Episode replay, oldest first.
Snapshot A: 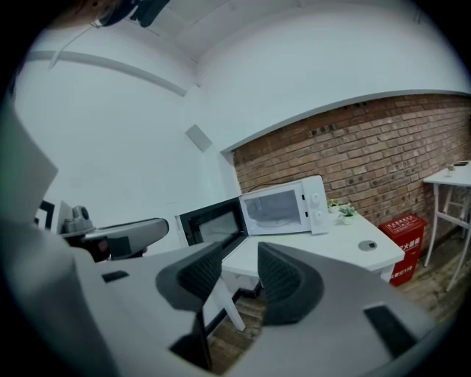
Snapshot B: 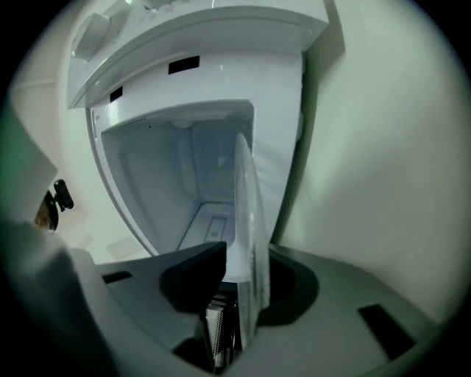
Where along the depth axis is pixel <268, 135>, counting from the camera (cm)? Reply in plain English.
Around 7.3 centimeters.
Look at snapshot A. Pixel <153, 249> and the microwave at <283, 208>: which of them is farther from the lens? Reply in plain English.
The microwave at <283, 208> lies farther out.
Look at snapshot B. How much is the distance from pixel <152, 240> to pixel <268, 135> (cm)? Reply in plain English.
Approximately 25.9 centimeters.
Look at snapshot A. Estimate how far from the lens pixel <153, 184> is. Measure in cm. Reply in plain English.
Around 58.6 centimeters.
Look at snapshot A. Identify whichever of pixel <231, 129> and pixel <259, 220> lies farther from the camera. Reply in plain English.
Looks like pixel <231, 129>.
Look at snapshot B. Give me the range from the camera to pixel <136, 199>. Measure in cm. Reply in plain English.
Approximately 14.0 centimeters.
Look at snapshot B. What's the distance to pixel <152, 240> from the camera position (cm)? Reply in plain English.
About 17.6 centimeters from the camera.
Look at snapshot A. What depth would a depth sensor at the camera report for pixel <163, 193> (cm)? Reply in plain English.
Approximately 62.9 centimeters.
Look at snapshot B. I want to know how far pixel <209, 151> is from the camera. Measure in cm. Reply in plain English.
Pixel <209, 151> sits about 33.1 centimeters away.
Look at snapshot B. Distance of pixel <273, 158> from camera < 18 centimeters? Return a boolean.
True
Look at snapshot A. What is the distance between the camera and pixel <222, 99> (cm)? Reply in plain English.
85.4 centimeters.
